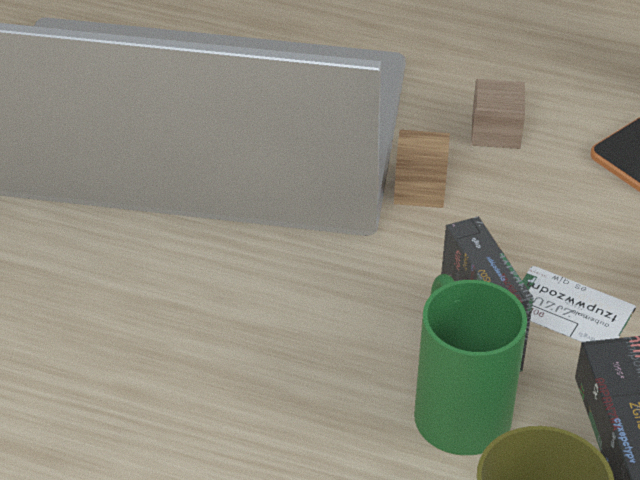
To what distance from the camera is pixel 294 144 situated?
1.186 metres

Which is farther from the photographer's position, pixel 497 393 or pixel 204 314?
pixel 204 314

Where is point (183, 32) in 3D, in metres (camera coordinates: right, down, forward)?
(-0.120, -0.183, 1.443)

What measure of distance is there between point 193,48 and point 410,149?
23.6cm

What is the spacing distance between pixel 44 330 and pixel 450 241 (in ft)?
0.997

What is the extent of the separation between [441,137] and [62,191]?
30.0cm

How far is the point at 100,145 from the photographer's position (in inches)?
48.15

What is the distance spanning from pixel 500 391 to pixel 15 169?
1.404 ft

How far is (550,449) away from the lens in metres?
1.051

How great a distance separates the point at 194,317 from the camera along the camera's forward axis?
1.214 meters

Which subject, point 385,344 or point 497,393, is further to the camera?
point 385,344

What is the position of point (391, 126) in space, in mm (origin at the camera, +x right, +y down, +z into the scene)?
(59, -94, 1356)

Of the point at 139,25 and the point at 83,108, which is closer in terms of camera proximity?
the point at 83,108

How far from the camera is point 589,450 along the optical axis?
3.392 ft

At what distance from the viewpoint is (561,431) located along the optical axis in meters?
1.042

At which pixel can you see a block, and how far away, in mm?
(421, 168), 1276 mm

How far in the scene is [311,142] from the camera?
1.181 meters

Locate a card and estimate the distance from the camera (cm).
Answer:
(575, 307), 122.6 cm

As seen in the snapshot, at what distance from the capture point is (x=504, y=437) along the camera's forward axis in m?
1.038
